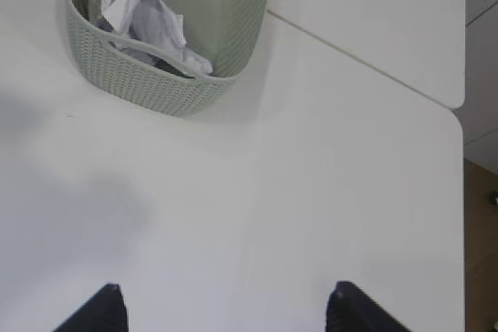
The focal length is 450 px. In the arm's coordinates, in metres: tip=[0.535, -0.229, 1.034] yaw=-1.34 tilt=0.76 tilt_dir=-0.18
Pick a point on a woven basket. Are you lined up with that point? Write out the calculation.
Woven basket: pixel (223, 27)
Spot straight below the gripper: (105, 312)
Error right in the picture ≈ 0.107 m
Error up in the picture ≈ 0.292 m
Picture right, in the arm's axes = (cos(yaw), sin(yaw)) = (cos(-1.34), sin(-1.34)) = (0.229, -0.973)
Picture up, in the arm's axes = (-sin(yaw), cos(yaw)) = (0.973, 0.229)
Move = error right * picture right + error up * picture up = 0.107 * (0.229, -0.973) + 0.292 * (0.973, 0.229) = (0.309, -0.037) m
New position = tip + move = (0.535, -0.229) + (0.309, -0.037) = (0.844, -0.266) m
Distance to move = sqrt(0.309^2 + (-0.037)^2) = 0.311 m
Lined up (within 0.02 m)? 0.311 >= 0.02, so no
